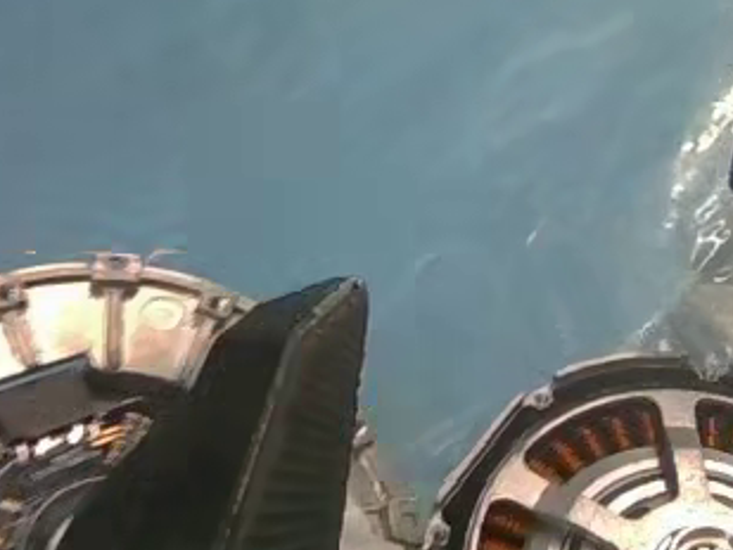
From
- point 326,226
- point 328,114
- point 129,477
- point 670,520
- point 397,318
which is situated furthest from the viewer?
point 328,114

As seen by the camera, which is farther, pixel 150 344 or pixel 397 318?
pixel 397 318

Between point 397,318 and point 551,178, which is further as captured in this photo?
point 551,178

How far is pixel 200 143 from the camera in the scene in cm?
28.8

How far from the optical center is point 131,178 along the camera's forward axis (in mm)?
277

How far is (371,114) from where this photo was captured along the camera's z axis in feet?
0.97

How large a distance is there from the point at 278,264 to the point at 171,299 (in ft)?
0.29

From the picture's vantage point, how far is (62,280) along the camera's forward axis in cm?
16.0

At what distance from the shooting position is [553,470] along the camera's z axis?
0.17 metres

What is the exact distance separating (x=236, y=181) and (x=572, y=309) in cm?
10.4

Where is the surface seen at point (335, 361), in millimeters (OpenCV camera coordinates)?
(-3, 9, 95)

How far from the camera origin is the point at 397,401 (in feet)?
0.71

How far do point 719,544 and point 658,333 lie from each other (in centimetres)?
8.4

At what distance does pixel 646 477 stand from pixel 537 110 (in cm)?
15.8

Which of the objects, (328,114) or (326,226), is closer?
(326,226)

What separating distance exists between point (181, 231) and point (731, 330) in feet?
0.48

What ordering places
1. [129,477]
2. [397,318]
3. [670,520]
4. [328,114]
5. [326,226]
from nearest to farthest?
1. [129,477]
2. [670,520]
3. [397,318]
4. [326,226]
5. [328,114]

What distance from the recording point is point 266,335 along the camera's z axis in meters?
0.09

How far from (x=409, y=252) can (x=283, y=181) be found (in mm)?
47

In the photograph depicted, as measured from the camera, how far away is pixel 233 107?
30.0 centimetres

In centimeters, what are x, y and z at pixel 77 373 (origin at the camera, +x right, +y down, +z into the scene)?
(-4.4, 1.5, 15.4)

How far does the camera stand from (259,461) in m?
0.07

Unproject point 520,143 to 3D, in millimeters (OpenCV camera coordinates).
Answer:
(48, -40, 284)
